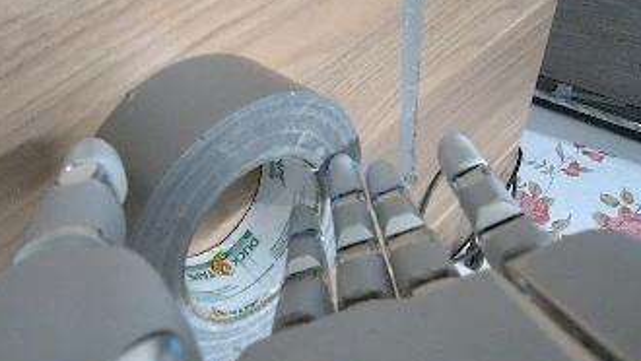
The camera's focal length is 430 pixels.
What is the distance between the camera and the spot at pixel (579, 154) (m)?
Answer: About 0.735 metres from the camera.
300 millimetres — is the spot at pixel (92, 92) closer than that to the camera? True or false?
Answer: True
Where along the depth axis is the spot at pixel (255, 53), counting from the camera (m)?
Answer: It's roughly 0.210 metres from the lens.
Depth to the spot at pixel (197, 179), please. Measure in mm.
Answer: Roughly 122 millimetres from the viewpoint.
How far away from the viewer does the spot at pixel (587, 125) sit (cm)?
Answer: Roughly 183.7 centimetres from the viewpoint.
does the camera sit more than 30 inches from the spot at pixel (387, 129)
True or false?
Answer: False
